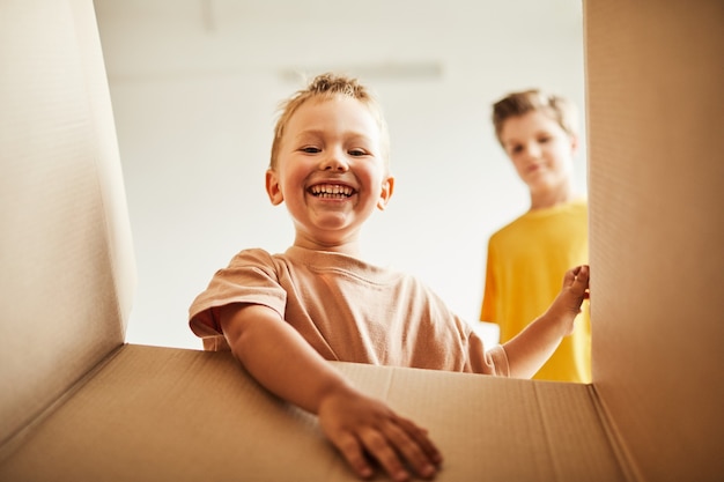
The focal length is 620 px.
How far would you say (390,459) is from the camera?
0.39 metres

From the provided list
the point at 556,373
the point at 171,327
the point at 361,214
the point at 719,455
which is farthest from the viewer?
the point at 171,327

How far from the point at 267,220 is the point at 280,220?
1.8 inches

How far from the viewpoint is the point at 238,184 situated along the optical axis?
234cm

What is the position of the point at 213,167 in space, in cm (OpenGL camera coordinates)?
(-56, 28, -235)

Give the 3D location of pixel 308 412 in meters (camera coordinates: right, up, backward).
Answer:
(-0.04, -0.13, -0.46)

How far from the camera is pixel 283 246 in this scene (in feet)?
7.50

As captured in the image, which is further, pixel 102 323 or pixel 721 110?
pixel 102 323

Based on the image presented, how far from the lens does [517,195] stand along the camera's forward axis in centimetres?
233

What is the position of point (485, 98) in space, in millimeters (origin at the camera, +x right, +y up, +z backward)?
(471, 544, -2377)

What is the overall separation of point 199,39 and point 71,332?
211 cm

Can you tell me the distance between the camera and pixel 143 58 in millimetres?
2393

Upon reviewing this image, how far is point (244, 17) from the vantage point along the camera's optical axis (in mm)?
2354

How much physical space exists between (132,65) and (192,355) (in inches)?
83.4

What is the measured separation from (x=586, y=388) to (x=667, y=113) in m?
0.26

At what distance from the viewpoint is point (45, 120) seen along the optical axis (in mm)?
499

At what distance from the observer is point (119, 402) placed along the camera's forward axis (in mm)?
478

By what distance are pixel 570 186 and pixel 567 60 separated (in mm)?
991

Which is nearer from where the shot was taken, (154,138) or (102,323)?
(102,323)

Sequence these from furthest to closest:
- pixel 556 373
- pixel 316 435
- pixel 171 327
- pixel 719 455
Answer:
pixel 171 327
pixel 556 373
pixel 316 435
pixel 719 455

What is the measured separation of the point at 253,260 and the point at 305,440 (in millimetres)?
303

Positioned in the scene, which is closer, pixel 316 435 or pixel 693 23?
pixel 693 23

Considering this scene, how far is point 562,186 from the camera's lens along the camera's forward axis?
1547mm
